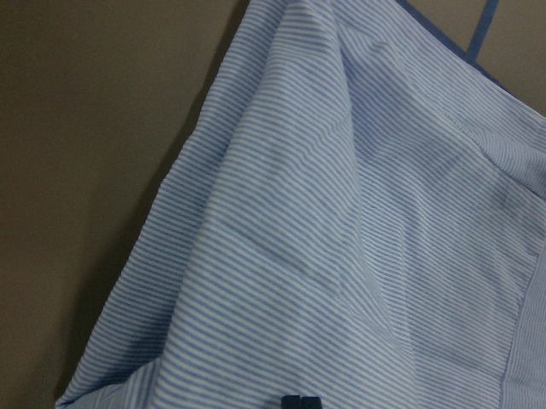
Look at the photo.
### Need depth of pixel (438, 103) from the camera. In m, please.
It's about 0.236 metres away.

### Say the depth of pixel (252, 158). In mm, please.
Roughly 155 millimetres from the viewpoint.

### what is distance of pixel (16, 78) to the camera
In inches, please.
Around 6.3 inches.

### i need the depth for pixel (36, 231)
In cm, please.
I'd estimate 16.9 centimetres.

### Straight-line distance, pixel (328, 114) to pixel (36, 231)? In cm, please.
approx 13.3 centimetres

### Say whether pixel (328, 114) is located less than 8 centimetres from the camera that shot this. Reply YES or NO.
NO.

